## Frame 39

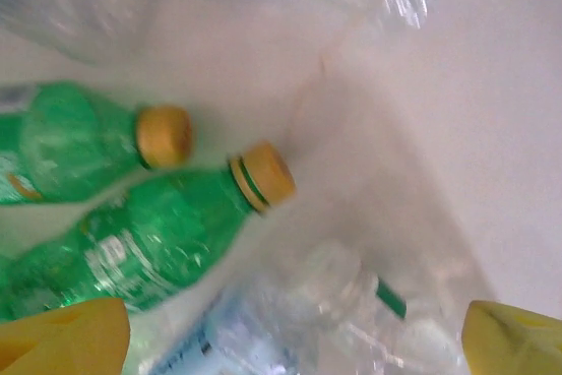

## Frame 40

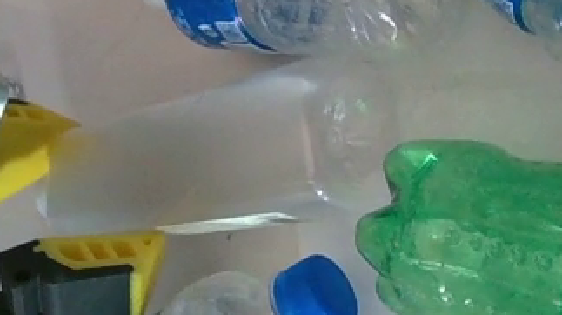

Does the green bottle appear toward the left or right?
right

